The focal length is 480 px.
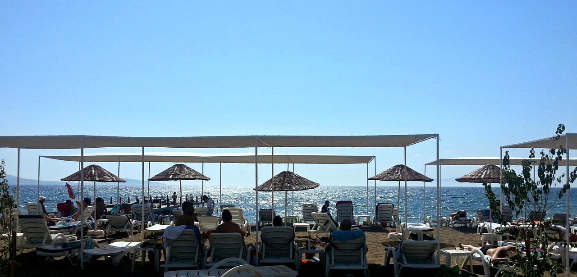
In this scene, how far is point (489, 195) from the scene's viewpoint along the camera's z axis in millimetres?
3754

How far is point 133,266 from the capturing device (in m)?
6.82

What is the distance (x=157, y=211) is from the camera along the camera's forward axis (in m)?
15.7

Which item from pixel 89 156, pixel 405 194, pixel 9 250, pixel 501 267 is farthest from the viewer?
pixel 89 156

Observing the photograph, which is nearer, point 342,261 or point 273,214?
point 342,261

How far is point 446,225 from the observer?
542 inches

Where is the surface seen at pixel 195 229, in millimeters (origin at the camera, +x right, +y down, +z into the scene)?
(-1233, 1206, 6352)

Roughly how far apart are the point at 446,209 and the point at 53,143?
129ft

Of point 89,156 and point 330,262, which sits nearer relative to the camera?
point 330,262

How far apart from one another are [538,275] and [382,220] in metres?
8.60

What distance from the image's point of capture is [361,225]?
1255cm

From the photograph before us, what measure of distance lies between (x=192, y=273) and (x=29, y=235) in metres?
3.92

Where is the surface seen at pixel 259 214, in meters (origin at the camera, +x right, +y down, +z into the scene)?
(-0.73, 1.91, 12.02)

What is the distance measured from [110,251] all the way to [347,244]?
3400 millimetres

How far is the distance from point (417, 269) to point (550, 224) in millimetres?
2899

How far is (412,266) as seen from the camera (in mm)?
6035

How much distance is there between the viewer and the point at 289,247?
6613 millimetres

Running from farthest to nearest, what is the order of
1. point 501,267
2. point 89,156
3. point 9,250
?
point 89,156 > point 501,267 > point 9,250

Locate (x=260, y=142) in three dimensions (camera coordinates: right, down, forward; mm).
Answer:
(-454, 58, 7691)

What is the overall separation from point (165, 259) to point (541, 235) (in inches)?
186

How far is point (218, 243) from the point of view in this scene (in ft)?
20.9

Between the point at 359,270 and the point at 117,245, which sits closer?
the point at 359,270

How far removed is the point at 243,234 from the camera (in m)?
6.84
